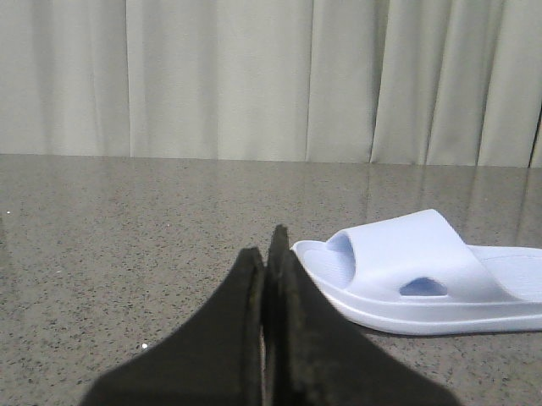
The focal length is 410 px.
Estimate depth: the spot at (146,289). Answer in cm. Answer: It's 32.8 cm away.
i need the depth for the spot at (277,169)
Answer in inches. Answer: Estimated at 27.9 in.
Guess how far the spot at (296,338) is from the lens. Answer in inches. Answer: 3.0 in.
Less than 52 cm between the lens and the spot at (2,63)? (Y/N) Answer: N
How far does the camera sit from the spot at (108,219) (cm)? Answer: About 46.9 cm from the camera.
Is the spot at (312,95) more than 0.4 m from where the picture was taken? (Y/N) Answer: Y
